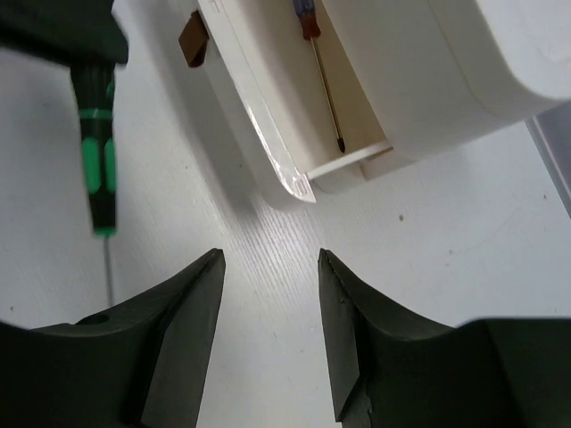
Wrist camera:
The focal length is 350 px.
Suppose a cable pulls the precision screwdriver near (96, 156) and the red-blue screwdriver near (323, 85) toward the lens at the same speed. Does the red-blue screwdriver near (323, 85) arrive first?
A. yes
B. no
B
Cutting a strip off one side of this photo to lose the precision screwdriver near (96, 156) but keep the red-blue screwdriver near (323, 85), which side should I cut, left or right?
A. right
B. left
B
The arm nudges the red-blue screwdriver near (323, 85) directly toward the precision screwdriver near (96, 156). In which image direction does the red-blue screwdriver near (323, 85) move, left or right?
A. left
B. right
A
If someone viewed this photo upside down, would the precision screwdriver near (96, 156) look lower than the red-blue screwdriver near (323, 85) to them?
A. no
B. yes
A
